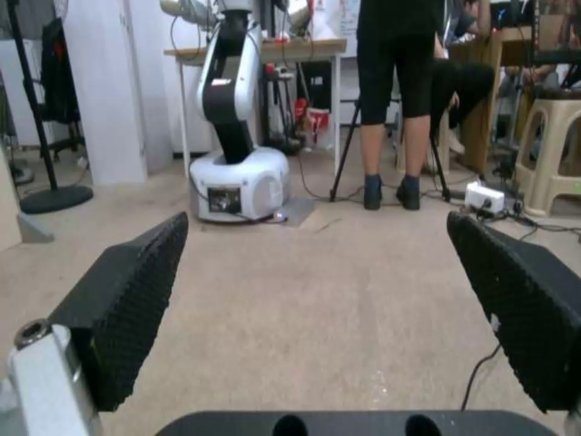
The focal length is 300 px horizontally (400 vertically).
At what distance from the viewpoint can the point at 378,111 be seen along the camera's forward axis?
1.446 m

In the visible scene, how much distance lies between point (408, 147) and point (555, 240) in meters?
0.690

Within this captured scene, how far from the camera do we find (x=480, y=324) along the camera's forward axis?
805 mm

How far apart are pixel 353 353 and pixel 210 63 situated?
3.685ft

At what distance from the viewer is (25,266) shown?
1.164 m

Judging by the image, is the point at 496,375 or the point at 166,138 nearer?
the point at 496,375

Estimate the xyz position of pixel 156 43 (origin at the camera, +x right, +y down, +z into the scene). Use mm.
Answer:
(-944, -926, 2077)

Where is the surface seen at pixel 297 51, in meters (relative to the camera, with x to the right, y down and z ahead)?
(0.047, -0.791, 1.865)

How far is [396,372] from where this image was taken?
691 mm

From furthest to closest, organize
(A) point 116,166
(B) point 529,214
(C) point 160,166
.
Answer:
(C) point 160,166 → (A) point 116,166 → (B) point 529,214

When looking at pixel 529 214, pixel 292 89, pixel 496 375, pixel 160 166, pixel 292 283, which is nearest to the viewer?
pixel 496 375

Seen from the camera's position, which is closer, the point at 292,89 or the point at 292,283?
the point at 292,283

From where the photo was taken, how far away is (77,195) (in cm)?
174.7

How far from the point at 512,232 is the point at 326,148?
1.606m

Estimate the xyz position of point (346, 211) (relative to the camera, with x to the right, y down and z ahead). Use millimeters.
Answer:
(291, -28, 1527)

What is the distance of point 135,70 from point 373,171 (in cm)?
154.9

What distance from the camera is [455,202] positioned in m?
1.597

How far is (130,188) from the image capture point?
1.948m

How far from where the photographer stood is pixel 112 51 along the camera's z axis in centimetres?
172.5

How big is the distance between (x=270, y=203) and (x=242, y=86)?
1.368ft

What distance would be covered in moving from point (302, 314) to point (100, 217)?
49.64 inches

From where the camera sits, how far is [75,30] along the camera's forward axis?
1683 millimetres
